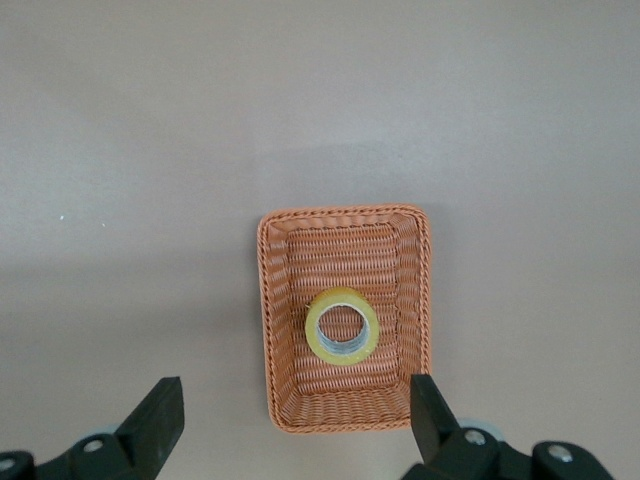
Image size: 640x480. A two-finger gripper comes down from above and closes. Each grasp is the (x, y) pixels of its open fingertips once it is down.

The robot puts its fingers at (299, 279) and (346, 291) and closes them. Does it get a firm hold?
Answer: No

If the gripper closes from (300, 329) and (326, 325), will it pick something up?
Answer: Yes

